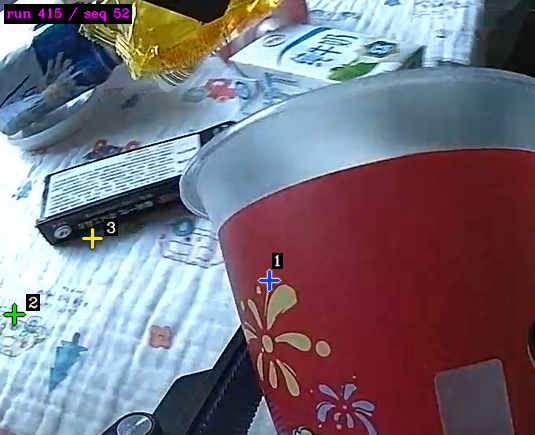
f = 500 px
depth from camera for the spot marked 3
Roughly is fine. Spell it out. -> twenty-seven centimetres
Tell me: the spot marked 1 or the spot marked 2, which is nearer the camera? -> the spot marked 1
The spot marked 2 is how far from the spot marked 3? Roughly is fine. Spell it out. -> six centimetres
